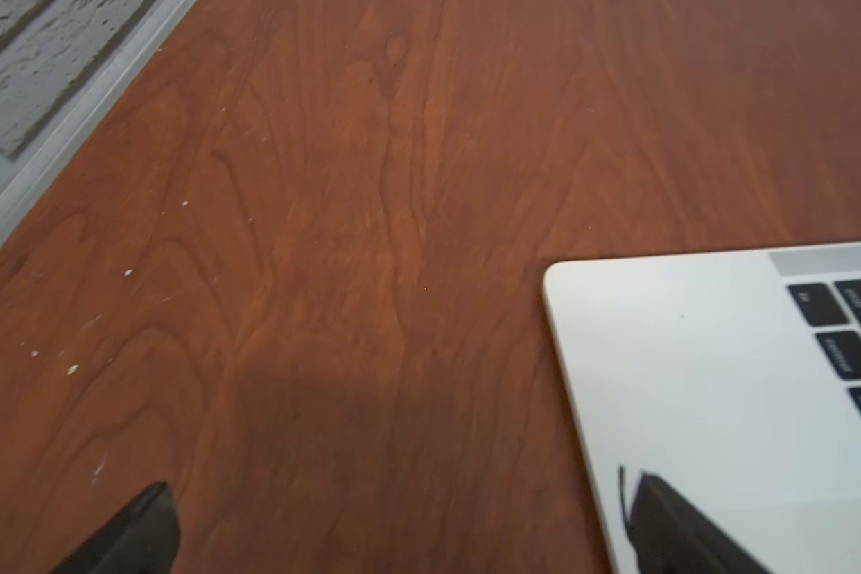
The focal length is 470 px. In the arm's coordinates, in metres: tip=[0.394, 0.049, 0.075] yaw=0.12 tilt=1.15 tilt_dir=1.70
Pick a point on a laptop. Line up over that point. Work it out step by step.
Laptop: at (846, 392)
Where the gripper would land: (413, 538)
Gap right in the picture ≈ 0.148 m
Gap up in the picture ≈ 0.038 m
Picture right, in the arm's axes = (cos(yaw), sin(yaw)) = (cos(0.12), sin(0.12)) = (0.993, 0.120)
Picture up, in the arm's axes = (-sin(yaw), cos(yaw)) = (-0.120, 0.993)
Move = gap right × picture right + gap up × picture up = 0.148 × (0.993, 0.120) + 0.038 × (-0.120, 0.993) = (0.142, 0.055) m
New position = tip + move = (0.394, 0.049) + (0.142, 0.055) = (0.536, 0.104) m
Length of the move = √(0.142² + 0.055²) = 0.152 m
Lined up before the move (within 0.02 m)? 0.152 ≥ 0.02, so no
